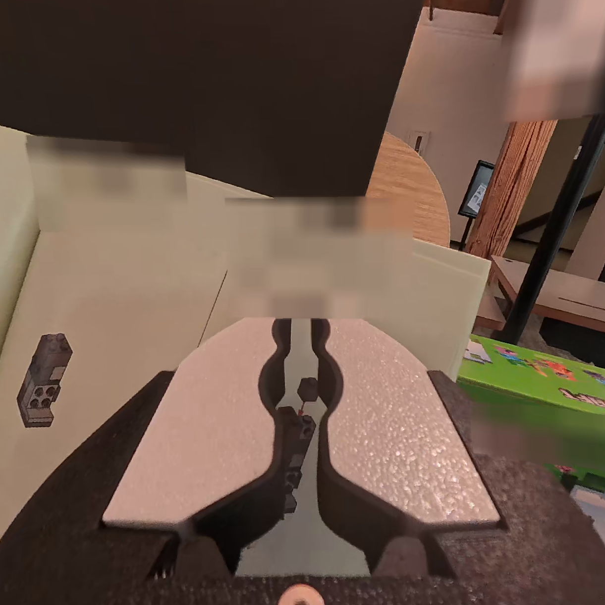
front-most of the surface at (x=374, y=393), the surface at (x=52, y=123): the surface at (x=374, y=393)
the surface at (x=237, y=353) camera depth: 4.0 inches
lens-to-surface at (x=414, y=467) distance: 2.8 inches
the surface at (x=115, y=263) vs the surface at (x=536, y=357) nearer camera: the surface at (x=115, y=263)
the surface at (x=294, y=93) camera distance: 6.9 inches
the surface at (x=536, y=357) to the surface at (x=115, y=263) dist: 9.8 inches
